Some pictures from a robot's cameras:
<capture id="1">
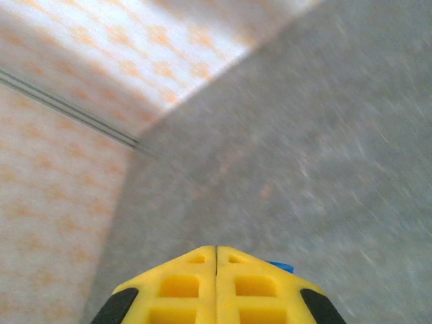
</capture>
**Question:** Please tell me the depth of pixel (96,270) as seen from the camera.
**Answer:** Depth: 26.2 inches.

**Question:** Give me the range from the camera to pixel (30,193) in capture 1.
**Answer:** Depth: 27.9 inches.

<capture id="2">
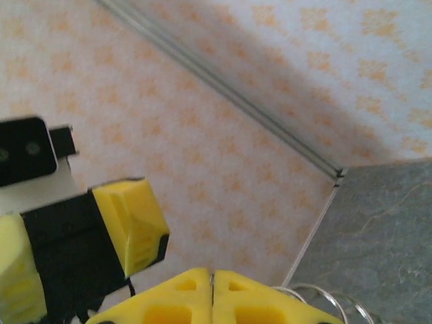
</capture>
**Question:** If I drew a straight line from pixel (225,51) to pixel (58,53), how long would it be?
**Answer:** roughly 15.0 inches

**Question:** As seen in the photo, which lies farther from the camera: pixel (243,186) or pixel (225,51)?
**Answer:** Pixel (243,186) is further.

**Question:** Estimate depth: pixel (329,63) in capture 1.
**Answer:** Pixel (329,63) in capture 1 sits about 14.8 inches away.

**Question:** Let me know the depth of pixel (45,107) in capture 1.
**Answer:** About 31.3 inches from the camera.

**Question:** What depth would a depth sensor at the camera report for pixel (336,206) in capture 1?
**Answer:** 10.9 inches or so.

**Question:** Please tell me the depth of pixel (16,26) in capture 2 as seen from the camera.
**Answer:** 28.4 inches.

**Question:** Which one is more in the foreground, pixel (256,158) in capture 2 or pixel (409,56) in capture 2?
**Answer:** Pixel (409,56) in capture 2, I think.

